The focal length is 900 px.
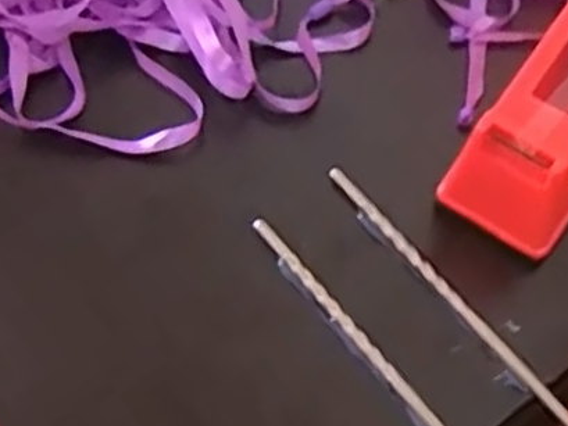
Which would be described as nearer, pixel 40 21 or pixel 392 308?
pixel 392 308

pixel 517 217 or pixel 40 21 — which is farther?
pixel 40 21

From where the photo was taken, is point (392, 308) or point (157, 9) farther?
point (157, 9)

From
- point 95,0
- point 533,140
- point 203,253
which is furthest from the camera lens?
point 95,0

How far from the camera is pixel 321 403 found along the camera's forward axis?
403 mm

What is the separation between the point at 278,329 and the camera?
42.5 cm

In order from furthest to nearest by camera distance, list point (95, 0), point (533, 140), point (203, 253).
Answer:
1. point (95, 0)
2. point (203, 253)
3. point (533, 140)

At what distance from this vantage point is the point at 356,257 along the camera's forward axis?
1.473 ft

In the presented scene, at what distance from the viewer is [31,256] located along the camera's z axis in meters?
0.46

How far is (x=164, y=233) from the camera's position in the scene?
0.47 m

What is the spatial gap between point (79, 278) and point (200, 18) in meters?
0.15

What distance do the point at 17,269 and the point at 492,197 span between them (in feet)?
0.78

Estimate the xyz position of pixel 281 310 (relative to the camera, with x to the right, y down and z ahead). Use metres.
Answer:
(-0.001, 0.046, 0.430)

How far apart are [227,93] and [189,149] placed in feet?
0.12

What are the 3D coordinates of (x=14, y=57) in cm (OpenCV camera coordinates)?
(-15.0, -8.6, 50.2)

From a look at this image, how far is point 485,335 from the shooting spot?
0.42m

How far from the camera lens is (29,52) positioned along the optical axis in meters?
0.51

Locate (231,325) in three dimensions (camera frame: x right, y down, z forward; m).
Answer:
(-0.025, 0.054, 0.430)

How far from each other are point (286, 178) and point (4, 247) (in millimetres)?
151

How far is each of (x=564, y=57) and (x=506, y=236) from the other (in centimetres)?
9.0

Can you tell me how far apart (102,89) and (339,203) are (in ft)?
0.55

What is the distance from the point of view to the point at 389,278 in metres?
0.44

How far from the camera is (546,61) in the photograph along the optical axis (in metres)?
0.43
